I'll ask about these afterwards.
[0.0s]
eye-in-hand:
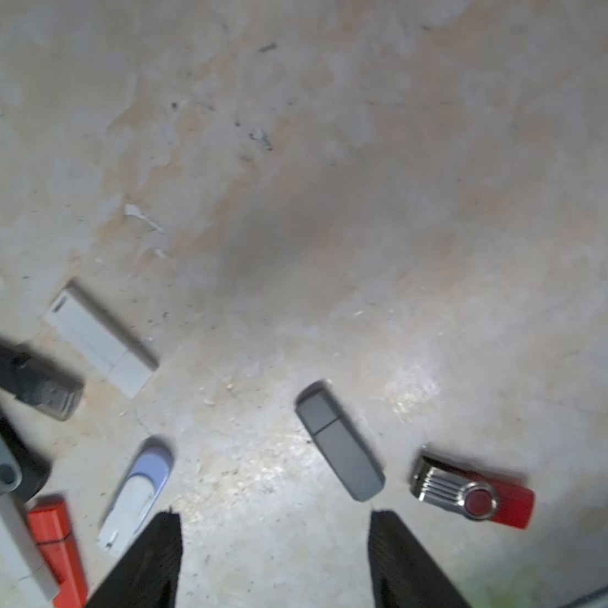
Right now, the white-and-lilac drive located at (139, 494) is 4.5 inches from the gripper tips.
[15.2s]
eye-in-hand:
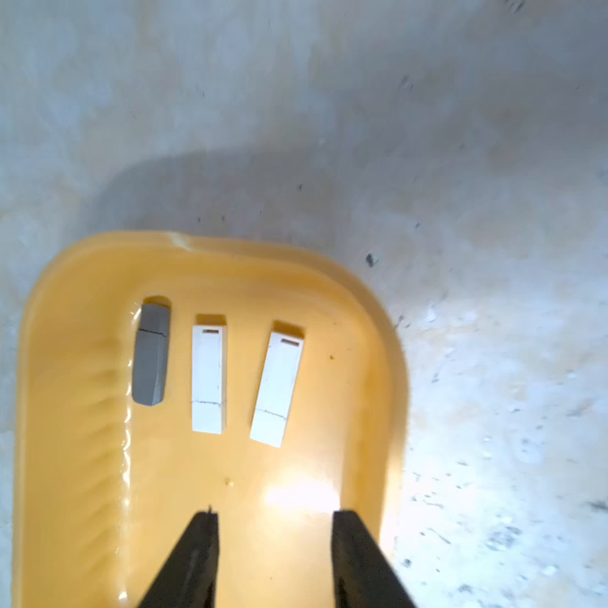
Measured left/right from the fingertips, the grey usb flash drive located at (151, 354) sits 2.2 inches to the left.
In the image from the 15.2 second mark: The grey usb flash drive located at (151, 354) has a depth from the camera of 7.7 inches.
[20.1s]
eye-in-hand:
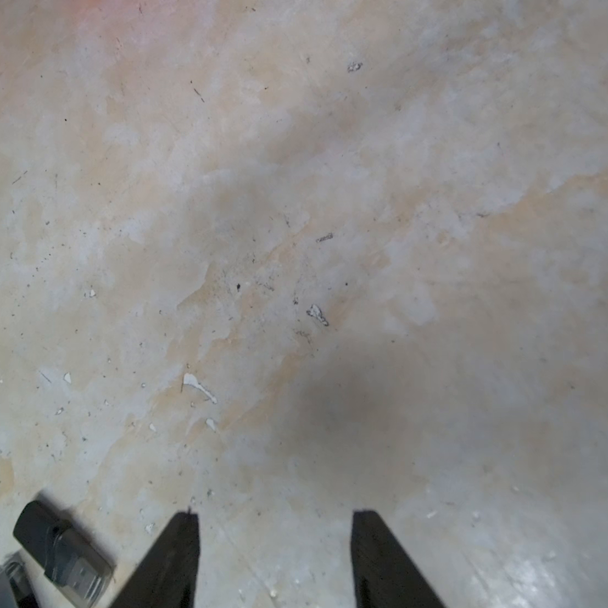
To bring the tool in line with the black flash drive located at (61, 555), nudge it left.
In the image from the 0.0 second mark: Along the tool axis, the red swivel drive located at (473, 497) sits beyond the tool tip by 2.4 inches.
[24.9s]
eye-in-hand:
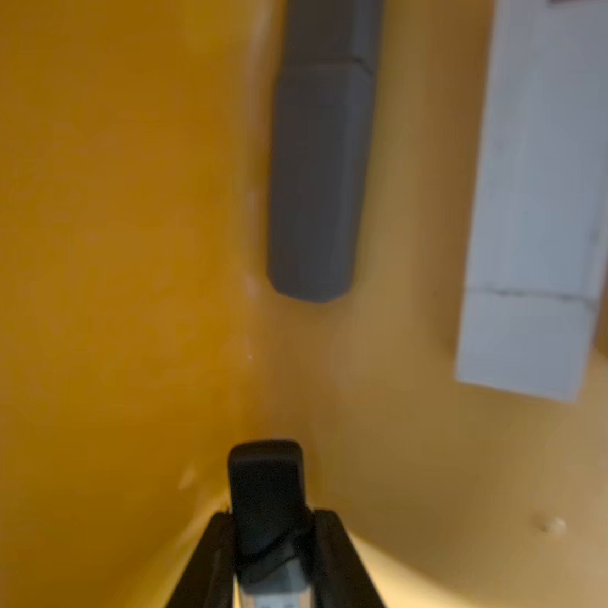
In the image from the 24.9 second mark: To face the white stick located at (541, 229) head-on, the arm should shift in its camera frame up.
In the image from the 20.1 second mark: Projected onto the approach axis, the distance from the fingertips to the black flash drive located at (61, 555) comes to 1.7 inches.
